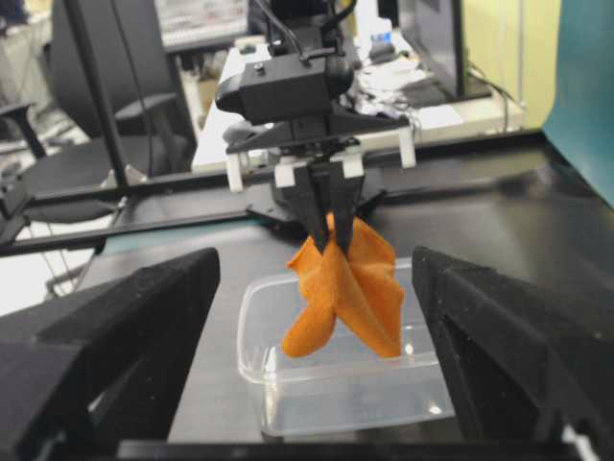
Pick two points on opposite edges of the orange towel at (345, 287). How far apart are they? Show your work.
Physical size ≈ 7.2 cm
Endpoints: (299, 285), (402, 290)
Apparent size = √((402 − 299)² + (290 − 285)²) = 103 px
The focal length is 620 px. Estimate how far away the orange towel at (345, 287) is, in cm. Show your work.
Depth = focal length × physical size ÷ apparent size = 620 × 7.2 ÷ 103 = 43.3 cm
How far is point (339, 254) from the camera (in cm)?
43.1
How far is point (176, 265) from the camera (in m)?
0.14
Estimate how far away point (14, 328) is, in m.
0.09
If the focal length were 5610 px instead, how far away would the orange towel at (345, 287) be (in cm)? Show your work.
Depth = focal length × physical size ÷ apparent size = 5610 × 7.2 ÷ 103 = 392.2 cm
